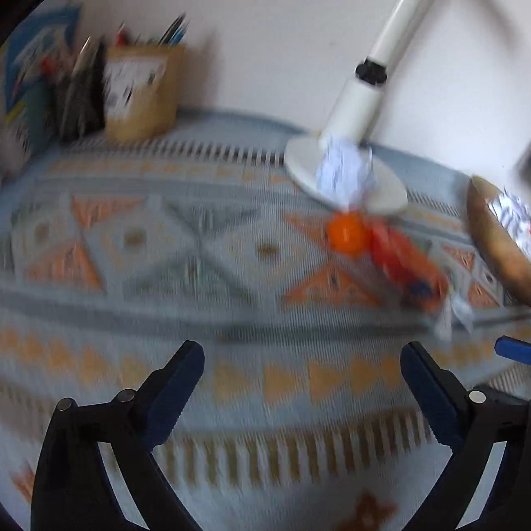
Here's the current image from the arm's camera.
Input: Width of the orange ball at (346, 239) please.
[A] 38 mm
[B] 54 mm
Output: A
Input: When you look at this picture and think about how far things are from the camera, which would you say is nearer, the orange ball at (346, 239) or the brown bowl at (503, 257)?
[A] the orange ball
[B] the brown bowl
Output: A
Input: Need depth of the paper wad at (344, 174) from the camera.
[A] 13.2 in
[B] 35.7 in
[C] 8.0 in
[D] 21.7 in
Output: C
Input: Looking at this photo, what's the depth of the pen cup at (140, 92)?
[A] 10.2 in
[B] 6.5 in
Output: B
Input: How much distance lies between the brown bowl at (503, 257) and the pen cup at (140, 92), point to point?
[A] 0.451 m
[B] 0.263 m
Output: A
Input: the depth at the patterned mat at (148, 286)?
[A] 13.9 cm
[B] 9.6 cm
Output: A
